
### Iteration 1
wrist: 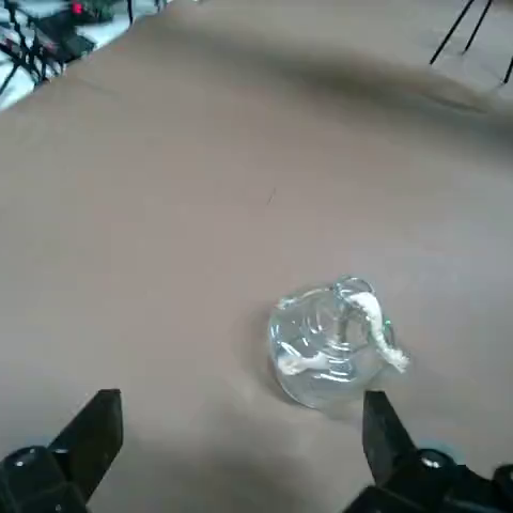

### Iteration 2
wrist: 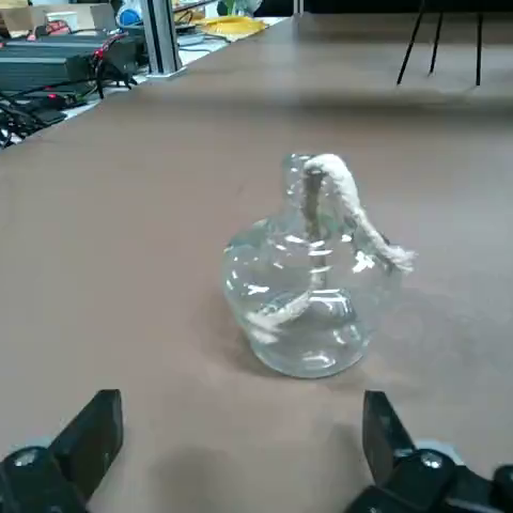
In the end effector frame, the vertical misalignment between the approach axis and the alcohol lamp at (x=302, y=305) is 3.2 centimeters up.
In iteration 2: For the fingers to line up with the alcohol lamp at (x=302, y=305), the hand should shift 2.2 centimeters right.
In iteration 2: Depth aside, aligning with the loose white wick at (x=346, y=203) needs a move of 3.7 centimeters right and 7.2 centimeters up.
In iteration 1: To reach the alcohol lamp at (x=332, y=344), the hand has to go right.
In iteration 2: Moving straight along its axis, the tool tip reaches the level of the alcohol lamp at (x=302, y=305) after 1.4 centimeters.
